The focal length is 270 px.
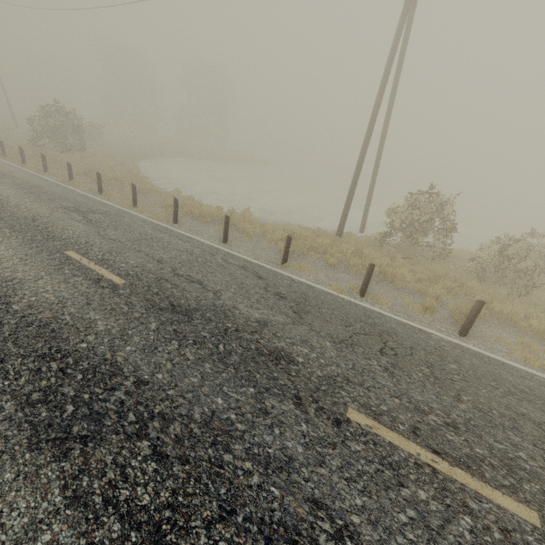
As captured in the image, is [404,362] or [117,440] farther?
[404,362]

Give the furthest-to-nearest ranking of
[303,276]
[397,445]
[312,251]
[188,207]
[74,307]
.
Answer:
1. [188,207]
2. [312,251]
3. [303,276]
4. [74,307]
5. [397,445]

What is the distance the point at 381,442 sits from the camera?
3.59 metres

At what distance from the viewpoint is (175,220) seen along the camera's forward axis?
35.9ft

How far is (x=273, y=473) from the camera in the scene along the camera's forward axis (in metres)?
3.06

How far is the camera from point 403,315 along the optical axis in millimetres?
7258

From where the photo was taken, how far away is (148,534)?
248 cm

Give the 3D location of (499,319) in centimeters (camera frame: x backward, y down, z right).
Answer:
(-800, 139, 666)

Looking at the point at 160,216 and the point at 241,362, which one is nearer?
the point at 241,362

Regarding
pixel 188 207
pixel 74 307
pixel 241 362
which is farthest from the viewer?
pixel 188 207

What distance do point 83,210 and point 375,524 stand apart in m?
11.8

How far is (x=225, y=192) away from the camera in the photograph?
20594 millimetres

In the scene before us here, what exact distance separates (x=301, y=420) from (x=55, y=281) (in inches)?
220

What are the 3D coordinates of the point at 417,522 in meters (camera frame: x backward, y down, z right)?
(-2.86, 2.62, 1.52)

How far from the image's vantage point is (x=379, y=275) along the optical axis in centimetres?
959

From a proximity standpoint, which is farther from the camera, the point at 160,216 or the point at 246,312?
the point at 160,216

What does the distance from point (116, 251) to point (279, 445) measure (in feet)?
21.2

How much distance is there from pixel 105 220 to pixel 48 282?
4510 millimetres

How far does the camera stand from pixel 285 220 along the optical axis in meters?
15.5

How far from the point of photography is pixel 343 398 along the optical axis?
4.13 meters
